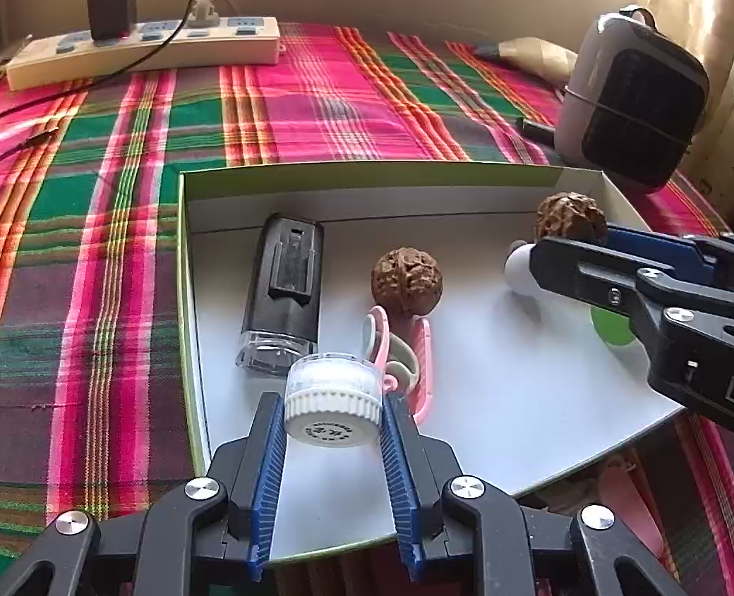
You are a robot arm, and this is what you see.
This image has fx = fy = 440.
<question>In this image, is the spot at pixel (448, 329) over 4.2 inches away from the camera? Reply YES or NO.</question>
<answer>YES</answer>
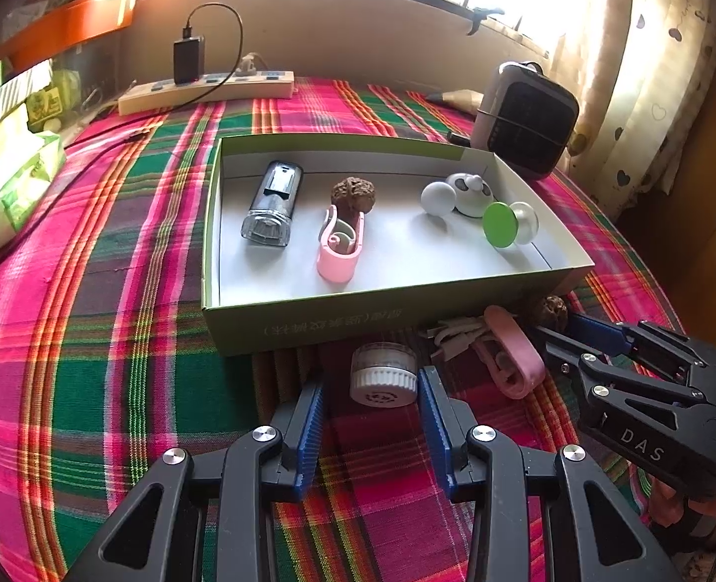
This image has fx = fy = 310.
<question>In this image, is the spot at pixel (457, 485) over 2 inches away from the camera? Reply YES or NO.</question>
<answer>YES</answer>
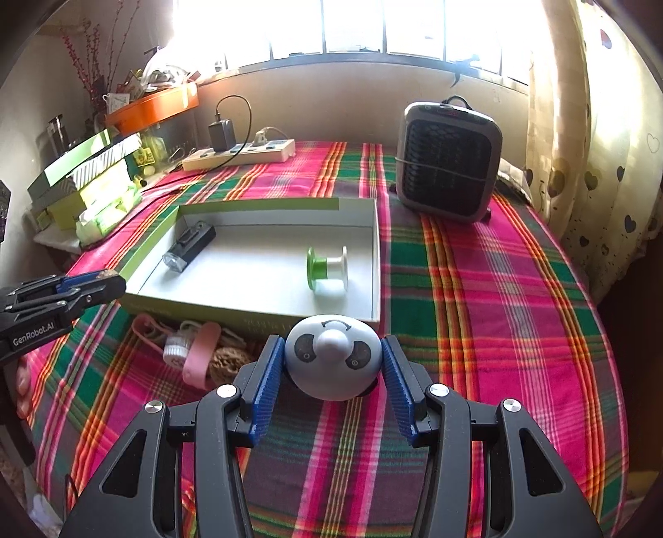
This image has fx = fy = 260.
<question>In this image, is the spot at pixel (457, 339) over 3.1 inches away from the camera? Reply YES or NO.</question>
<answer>YES</answer>
